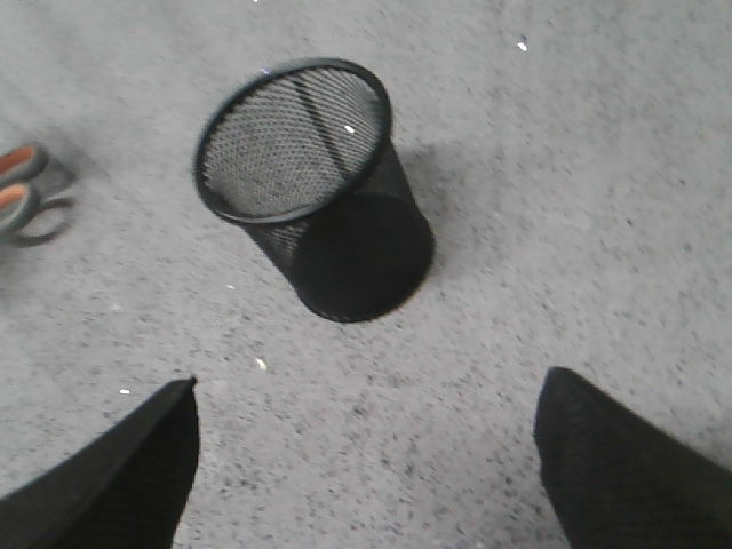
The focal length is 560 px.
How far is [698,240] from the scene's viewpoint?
0.261 metres

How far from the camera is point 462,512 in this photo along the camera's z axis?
0.753 ft

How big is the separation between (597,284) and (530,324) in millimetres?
37

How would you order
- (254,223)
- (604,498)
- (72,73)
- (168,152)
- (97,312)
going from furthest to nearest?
(72,73)
(168,152)
(97,312)
(254,223)
(604,498)

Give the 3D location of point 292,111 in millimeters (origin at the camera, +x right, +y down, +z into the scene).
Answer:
(-38, -74, 274)

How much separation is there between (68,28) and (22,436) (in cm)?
42.8

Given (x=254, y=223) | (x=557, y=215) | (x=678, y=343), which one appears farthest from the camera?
(x=557, y=215)

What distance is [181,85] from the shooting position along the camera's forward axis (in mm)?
453

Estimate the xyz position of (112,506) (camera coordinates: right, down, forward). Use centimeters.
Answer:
(-3.6, 3.4, 7.8)

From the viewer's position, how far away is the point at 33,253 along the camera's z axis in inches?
15.62

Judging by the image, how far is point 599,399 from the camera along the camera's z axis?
0.097m

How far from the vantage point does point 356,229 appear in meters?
0.235

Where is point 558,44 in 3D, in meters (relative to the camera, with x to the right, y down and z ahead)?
(0.118, -0.137, 0.354)

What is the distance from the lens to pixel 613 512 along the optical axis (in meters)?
0.086

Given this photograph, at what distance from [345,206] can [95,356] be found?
0.663ft

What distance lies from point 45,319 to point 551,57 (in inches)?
14.11

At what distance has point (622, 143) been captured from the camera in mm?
301

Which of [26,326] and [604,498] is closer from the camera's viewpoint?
[604,498]

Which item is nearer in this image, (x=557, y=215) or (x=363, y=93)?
(x=363, y=93)

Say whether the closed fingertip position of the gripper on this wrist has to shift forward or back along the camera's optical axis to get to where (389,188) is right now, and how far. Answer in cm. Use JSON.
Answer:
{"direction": "forward", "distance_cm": 12.2}

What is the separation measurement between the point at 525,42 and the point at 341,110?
0.162 m

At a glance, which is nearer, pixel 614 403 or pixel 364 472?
pixel 614 403

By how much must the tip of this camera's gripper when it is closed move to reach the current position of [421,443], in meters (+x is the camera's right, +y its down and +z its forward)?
(0.022, 0.048, 0.132)

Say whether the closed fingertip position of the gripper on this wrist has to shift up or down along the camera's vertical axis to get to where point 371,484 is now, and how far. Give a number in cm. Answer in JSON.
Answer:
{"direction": "down", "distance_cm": 6.5}

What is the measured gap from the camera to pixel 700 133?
0.290 metres

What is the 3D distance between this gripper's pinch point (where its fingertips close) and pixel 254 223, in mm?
121

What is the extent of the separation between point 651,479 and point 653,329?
0.192 m
